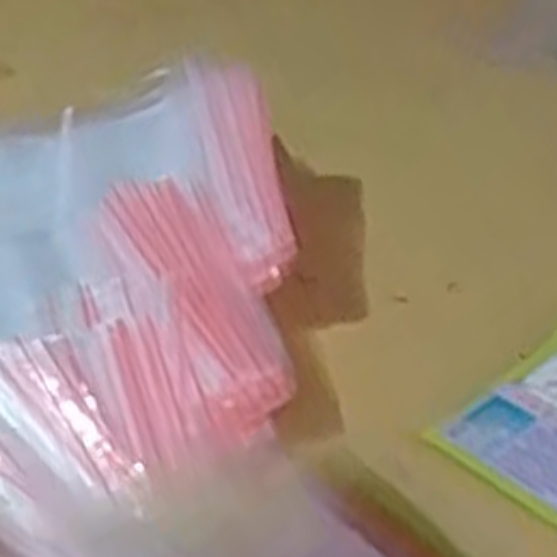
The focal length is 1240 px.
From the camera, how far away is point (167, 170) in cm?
69.5

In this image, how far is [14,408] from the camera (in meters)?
0.555

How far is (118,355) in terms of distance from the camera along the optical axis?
0.581 metres

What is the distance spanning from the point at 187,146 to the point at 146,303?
0.132m

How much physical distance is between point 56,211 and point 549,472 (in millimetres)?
302

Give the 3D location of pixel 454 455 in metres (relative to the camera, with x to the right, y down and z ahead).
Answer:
(0.081, 0.082, 0.570)

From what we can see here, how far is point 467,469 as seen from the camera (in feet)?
1.840

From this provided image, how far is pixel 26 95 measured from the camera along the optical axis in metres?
0.882

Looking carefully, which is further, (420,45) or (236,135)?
(420,45)

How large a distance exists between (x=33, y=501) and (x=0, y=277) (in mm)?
152

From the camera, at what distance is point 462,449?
1.887ft

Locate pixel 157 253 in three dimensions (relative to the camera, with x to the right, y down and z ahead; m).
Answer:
(-0.062, -0.013, 0.631)

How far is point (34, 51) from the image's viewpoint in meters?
0.956

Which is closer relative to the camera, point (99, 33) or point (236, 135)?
point (236, 135)

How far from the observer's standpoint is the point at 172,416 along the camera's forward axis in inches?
21.87

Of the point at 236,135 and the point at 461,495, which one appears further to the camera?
the point at 236,135

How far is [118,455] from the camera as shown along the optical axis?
0.531m

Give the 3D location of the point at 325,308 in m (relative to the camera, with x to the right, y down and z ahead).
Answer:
(0.025, 0.016, 0.671)

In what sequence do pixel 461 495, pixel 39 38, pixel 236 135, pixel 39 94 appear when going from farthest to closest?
pixel 39 38 → pixel 39 94 → pixel 236 135 → pixel 461 495

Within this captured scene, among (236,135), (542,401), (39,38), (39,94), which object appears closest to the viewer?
(542,401)

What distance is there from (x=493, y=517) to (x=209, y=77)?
33.1 cm

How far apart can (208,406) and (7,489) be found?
0.094m

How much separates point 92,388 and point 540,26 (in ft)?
1.883
